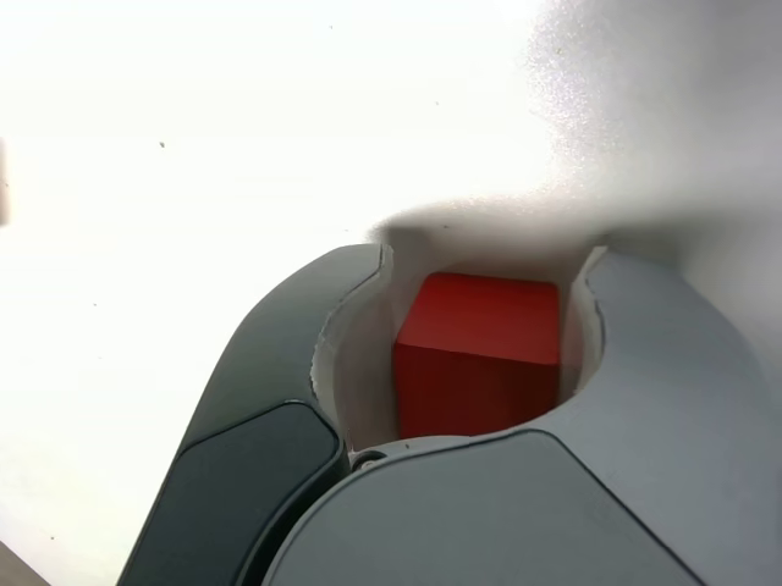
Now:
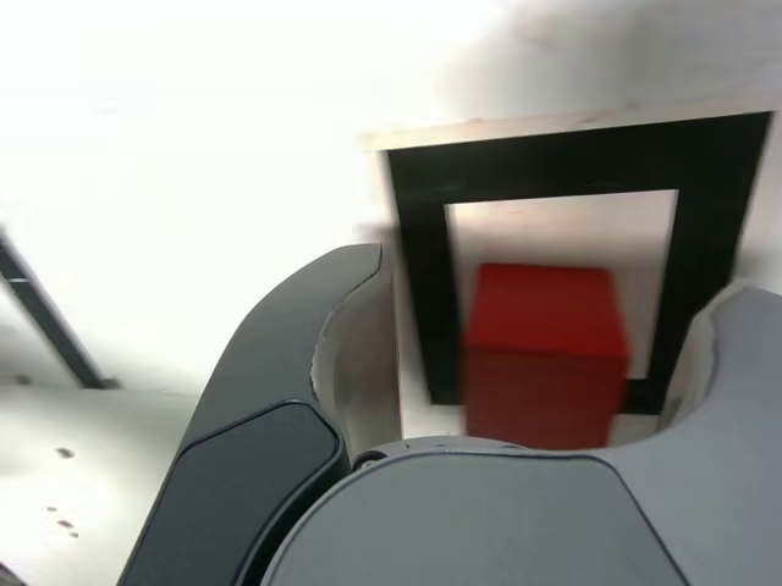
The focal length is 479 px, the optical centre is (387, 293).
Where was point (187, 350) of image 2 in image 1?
out of view
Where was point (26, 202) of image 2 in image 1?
out of view
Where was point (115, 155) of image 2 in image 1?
out of view
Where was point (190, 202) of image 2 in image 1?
out of view
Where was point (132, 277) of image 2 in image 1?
out of view
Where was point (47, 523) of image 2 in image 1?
out of view
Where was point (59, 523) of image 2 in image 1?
out of view
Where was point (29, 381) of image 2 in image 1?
out of view
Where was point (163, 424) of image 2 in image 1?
out of view
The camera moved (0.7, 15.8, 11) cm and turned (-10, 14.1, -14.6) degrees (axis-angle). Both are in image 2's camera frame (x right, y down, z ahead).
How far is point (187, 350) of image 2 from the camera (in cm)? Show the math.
Same point in image 1: out of view, so can't triangulate
Depth by eye ~ 21.4 cm
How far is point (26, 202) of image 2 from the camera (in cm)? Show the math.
Same point in image 1: out of view, so can't triangulate
Depth by eye ~ 18.5 cm
